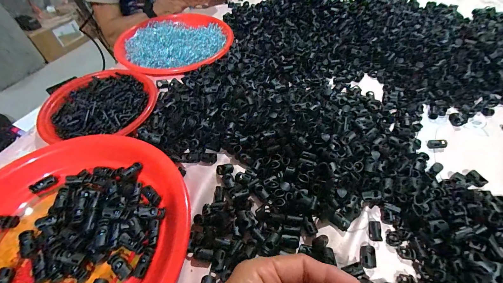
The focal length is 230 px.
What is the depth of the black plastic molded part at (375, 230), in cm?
24.8
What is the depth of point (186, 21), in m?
0.477
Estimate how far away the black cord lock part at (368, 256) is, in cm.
23.5
